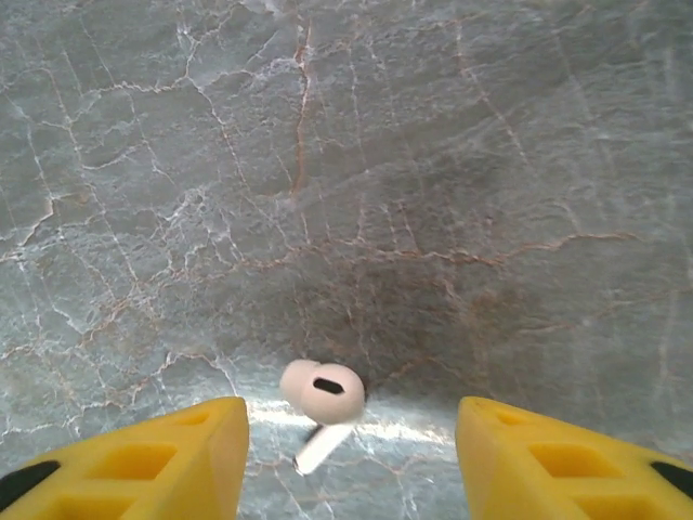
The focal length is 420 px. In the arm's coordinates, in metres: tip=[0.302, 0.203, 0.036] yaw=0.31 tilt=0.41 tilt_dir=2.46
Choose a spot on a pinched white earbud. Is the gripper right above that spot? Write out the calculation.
Pinched white earbud: pixel (328, 392)
Spot straight below the gripper: (368, 382)
Gap right in the picture ≈ -0.009 m
Gap up in the picture ≈ -0.001 m
Picture right, in the arm's axes = (cos(yaw), sin(yaw)) = (cos(0.31), sin(0.31)) = (0.952, 0.305)
Picture up, in the arm's axes = (-sin(yaw), cos(yaw)) = (-0.305, 0.952)
Move = gap right × picture right + gap up × picture up = -0.009 × (0.952, 0.305) + (-0.001) × (-0.305, 0.952) = (-0.008, -0.004) m
New position = tip + move = (0.302, 0.203) + (-0.008, -0.004) = (0.294, 0.199) m
Length of the move = √((-0.008)² + (-0.004)²) = 0.009 m
Lined up (within 0.02 m)? 0.009 < 0.02, so yes
